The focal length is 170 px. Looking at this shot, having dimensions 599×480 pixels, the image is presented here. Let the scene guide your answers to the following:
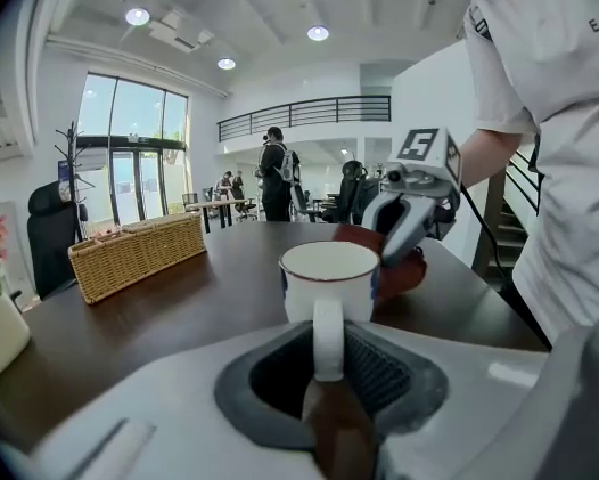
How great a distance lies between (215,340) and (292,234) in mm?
436

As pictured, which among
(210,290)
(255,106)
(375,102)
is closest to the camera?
(210,290)

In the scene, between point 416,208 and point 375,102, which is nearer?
point 416,208

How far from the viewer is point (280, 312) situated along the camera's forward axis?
208mm

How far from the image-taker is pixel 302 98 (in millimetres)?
4280

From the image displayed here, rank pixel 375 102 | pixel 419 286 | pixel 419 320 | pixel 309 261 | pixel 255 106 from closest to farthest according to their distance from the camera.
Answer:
pixel 309 261 → pixel 419 320 → pixel 419 286 → pixel 375 102 → pixel 255 106

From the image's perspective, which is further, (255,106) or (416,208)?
(255,106)

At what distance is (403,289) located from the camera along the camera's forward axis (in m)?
0.184

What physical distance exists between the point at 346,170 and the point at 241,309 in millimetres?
1623

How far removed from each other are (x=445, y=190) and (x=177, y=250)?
0.510m

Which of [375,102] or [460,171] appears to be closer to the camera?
[460,171]

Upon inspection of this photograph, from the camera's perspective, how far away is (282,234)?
0.583m

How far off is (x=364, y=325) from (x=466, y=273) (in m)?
0.303

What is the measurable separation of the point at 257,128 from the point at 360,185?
16.644 ft

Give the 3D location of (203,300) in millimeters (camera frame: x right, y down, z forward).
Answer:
(-144, 89, 236)

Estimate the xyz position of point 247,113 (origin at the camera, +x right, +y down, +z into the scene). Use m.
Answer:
(-1.880, -4.268, 5.013)

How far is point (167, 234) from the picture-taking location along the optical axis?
0.344m

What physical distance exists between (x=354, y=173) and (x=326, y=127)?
12.281 feet

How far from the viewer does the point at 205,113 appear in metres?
4.914

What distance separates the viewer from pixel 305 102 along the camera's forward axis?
4245mm

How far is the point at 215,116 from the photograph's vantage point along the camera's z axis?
527.0cm

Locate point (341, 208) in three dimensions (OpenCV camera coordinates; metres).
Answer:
(0.414, -0.323, 1.667)

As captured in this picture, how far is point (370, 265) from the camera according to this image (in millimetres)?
123
